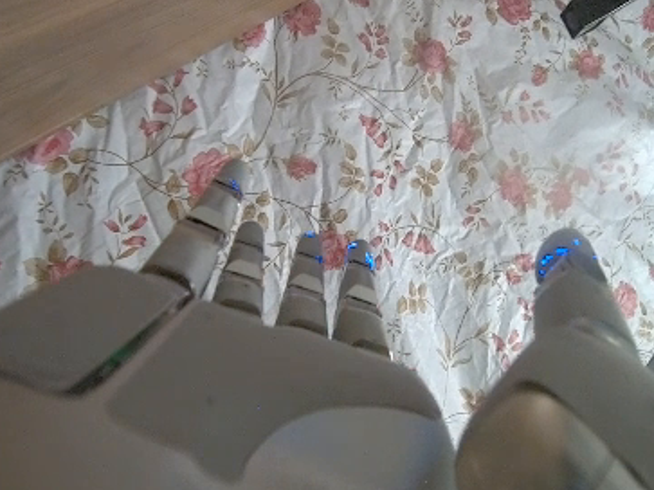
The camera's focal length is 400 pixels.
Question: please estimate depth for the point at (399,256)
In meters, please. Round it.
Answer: ~0.59 meters

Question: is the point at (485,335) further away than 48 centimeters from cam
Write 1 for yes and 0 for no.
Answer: 1

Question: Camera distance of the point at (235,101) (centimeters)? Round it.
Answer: ~55 centimeters

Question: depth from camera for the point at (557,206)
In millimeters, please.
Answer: ~649 millimeters

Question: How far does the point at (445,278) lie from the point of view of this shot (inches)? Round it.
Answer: ~24 inches

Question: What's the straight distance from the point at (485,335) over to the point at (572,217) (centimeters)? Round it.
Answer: ~25 centimeters

